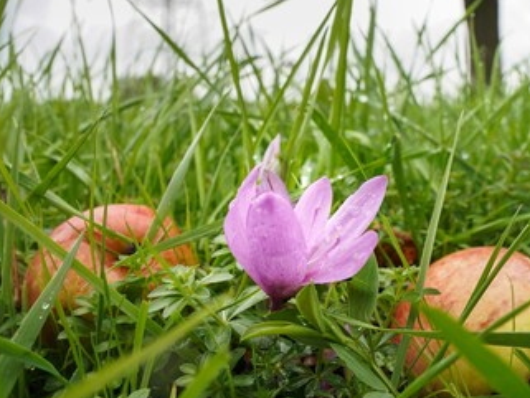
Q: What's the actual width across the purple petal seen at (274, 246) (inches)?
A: Probably around 0.9 inches.
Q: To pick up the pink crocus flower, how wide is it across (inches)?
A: I'd say 2.1 inches.
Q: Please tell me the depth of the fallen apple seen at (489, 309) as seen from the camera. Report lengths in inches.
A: Looks like 16.2 inches.
